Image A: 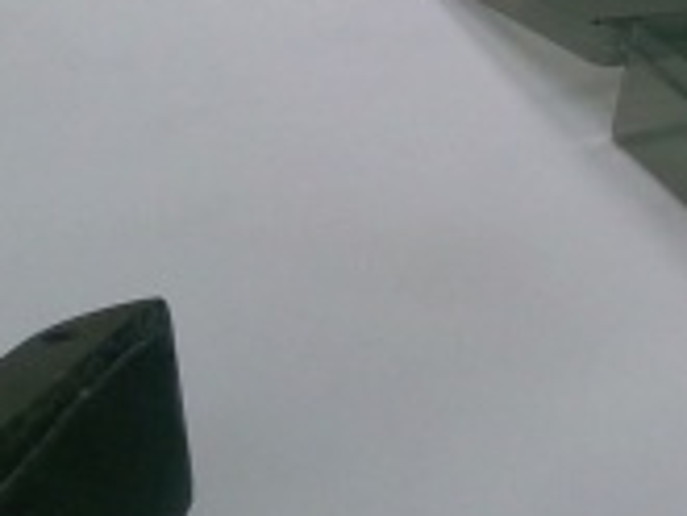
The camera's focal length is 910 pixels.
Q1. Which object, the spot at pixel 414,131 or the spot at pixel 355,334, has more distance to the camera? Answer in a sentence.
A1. Depth comparison of the spot at pixel 414,131 and the spot at pixel 355,334: the farther is the spot at pixel 414,131.

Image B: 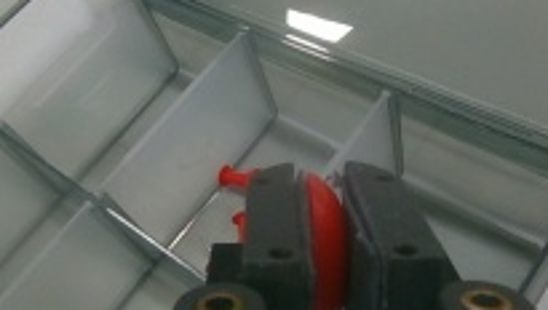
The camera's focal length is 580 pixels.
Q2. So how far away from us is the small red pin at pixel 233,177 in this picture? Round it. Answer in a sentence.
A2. The distance from the camera to the small red pin at pixel 233,177 is 7 inches.

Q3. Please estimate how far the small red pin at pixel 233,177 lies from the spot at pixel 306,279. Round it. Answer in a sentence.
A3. The distance of the small red pin at pixel 233,177 from the spot at pixel 306,279 is about 4 inches.

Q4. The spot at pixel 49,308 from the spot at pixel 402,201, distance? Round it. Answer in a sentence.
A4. Between the spot at pixel 49,308 and the spot at pixel 402,201, the distance is 4 inches.

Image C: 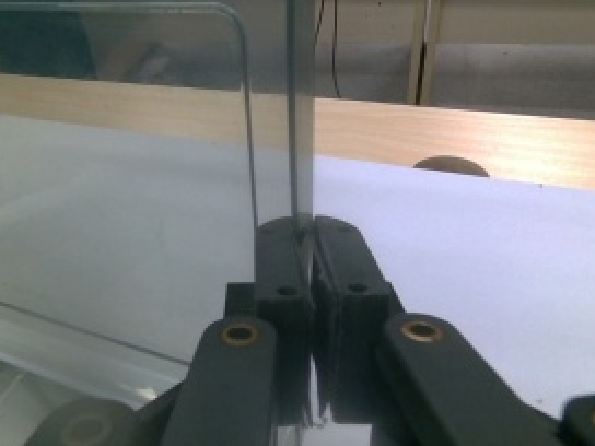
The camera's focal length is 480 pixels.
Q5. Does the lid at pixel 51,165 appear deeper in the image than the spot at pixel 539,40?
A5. No

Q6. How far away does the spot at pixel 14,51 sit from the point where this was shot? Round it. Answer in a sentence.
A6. Relative to the camera, the spot at pixel 14,51 sits at a depth of 5 inches.

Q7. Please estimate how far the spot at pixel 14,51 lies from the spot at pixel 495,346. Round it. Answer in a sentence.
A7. The vector from the spot at pixel 14,51 to the spot at pixel 495,346 has a length of 8 inches.

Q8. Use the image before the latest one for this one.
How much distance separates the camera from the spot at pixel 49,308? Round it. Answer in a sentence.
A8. The depth of the spot at pixel 49,308 is 6 inches.

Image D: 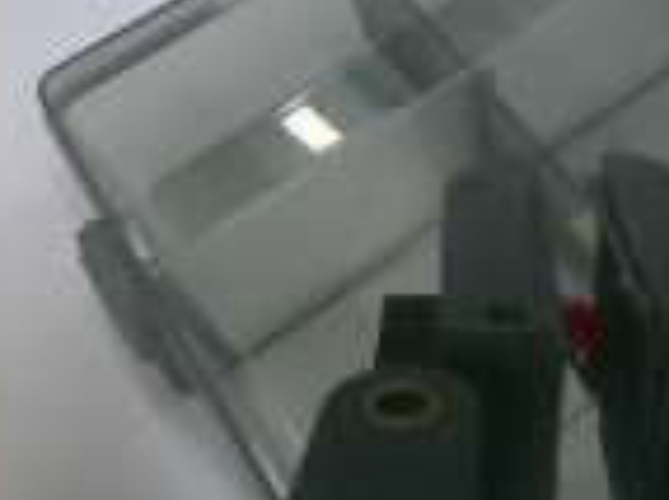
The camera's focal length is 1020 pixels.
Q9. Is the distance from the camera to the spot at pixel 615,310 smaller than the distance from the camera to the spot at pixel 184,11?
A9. Yes

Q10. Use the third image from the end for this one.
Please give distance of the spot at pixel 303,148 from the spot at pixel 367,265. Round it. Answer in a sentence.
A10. In the real scene, the spot at pixel 303,148 and the spot at pixel 367,265 are separated by 4 inches, point to point.

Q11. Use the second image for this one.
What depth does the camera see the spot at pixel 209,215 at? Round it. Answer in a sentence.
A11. The spot at pixel 209,215 sits 7 inches from the camera.

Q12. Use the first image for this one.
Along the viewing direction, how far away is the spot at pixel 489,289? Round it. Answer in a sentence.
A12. The distance from the camera to the spot at pixel 489,289 is 9 inches.

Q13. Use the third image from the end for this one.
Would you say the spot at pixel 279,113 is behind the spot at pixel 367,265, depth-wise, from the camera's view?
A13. Yes

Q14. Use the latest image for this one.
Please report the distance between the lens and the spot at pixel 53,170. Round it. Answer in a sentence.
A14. The z-distance from the camera to the spot at pixel 53,170 is 9 inches.

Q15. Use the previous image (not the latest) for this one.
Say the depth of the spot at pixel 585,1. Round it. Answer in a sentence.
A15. The spot at pixel 585,1 appears at a camera distance of 47 inches.

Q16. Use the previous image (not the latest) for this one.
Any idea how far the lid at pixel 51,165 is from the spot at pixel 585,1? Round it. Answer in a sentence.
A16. The segment joining the lid at pixel 51,165 and the spot at pixel 585,1 has a length of 55 inches.

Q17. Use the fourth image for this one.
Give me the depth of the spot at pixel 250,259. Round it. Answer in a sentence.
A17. The photo places the spot at pixel 250,259 at a depth of 7 inches.

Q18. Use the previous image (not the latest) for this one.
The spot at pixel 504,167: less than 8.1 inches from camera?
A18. No

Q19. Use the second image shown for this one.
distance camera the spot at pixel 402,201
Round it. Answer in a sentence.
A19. The distance between the camera and the spot at pixel 402,201 comes out to 4 inches.

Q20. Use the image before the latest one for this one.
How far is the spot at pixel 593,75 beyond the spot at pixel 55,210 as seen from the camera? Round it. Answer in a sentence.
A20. Measured from the camera, the spot at pixel 593,75 sits behind the spot at pixel 55,210 by 47 inches.

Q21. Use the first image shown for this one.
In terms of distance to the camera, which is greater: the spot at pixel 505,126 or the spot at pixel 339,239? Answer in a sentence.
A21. Checking the spot at pixel 505,126 against the spot at pixel 339,239, the farther from the camera turns out to be the spot at pixel 505,126.

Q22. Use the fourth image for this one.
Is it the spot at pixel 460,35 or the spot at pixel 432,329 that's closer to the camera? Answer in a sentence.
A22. Checking the spot at pixel 460,35 against the spot at pixel 432,329, the one with less depth is the spot at pixel 432,329.

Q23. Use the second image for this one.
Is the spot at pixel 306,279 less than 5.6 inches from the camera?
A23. Yes

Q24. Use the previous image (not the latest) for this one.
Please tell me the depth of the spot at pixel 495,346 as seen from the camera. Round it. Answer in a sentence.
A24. The depth of the spot at pixel 495,346 is 8 inches.

